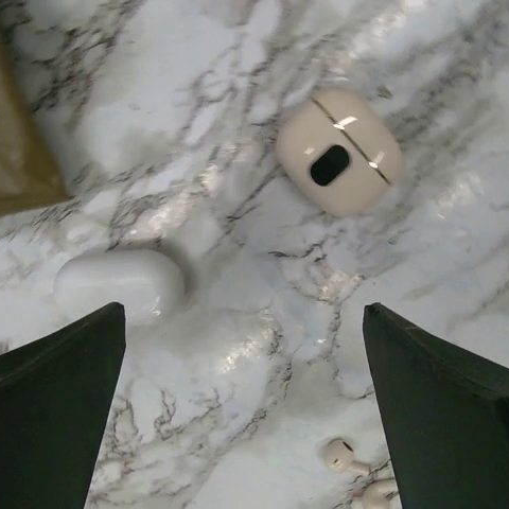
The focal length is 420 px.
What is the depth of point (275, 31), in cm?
18.6
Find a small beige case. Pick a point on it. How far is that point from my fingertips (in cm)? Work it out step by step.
Where the fingertips would meet: at (244, 312), depth: about 14.9 cm
Small beige case: at (336, 147), depth: about 17.5 cm
Forward = object depth - fingertip depth = 17.5 - 14.9 = 2.6 cm
Right of the fingertips: about 3.8 cm
Down from the fingertips: about -6.6 cm
Straight-line distance = sqrt(forward^2 + right^2 + down^2) = sqrt(2.6^2 + 3.8^2 + (-6.6)^2) = 8.0 cm
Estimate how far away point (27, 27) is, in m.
0.194
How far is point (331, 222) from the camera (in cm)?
20.8
